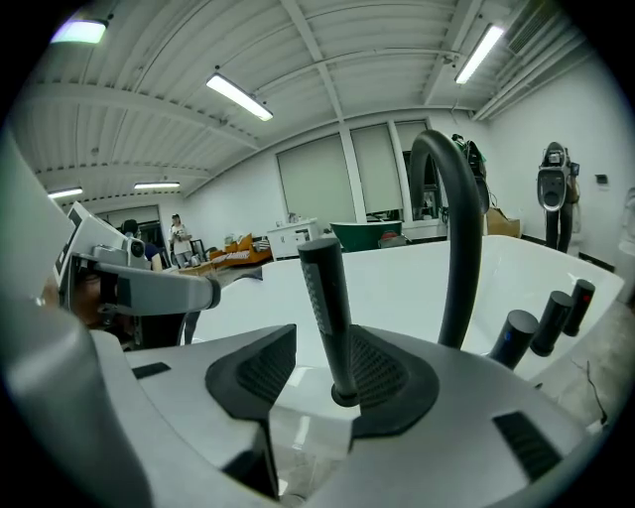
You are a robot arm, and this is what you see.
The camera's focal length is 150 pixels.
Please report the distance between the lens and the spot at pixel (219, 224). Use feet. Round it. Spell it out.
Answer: Fourteen feet
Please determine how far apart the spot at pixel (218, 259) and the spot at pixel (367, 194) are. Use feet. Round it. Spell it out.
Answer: Thirteen feet
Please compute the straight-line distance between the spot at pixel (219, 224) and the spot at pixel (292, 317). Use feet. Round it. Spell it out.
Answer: Fifteen feet
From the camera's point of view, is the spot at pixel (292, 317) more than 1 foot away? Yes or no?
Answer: Yes
